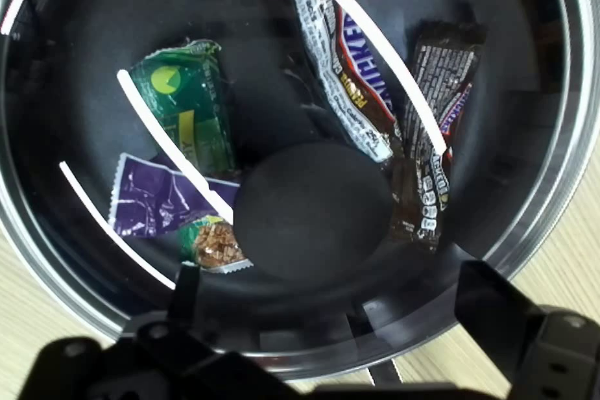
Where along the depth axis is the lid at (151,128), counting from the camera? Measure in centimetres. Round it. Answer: 25 cm
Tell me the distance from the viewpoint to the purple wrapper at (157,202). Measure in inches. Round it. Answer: 9 in
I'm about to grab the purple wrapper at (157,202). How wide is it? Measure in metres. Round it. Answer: 0.05 m
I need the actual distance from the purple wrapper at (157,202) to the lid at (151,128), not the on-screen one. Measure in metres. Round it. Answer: 0.05 m
